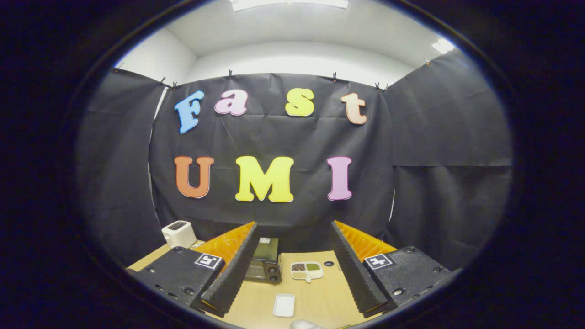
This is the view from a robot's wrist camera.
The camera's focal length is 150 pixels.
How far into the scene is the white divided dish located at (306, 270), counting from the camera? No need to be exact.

Looking through the camera, the white divided dish located at (306, 270) is about 55 cm away.

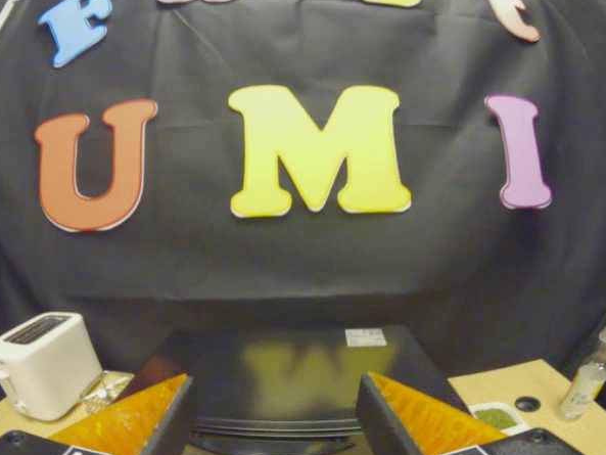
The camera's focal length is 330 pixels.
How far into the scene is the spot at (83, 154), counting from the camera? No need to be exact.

Looking through the camera, the spot at (83, 154) is about 58 cm away.

